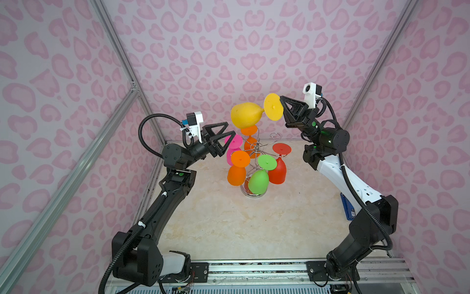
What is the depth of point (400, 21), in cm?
73.9
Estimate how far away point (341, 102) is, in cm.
105.5
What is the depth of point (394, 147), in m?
0.829
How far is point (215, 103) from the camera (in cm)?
105.2
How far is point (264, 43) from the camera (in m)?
0.827
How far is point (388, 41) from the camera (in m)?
0.801
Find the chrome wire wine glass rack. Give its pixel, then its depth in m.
(255, 149), 0.760 m
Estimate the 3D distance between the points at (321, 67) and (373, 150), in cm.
50.7
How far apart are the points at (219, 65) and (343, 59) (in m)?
0.596
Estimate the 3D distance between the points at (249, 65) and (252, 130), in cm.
34.4
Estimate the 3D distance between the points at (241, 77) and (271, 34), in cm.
23.1
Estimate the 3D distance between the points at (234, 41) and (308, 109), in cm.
52.5
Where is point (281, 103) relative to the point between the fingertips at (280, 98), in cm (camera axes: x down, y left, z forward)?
1.4, -0.2, 0.2
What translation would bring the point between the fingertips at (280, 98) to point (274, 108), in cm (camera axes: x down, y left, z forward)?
3.1, 2.0, -0.9
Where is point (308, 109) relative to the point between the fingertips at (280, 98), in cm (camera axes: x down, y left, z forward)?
2.9, -8.5, 1.7
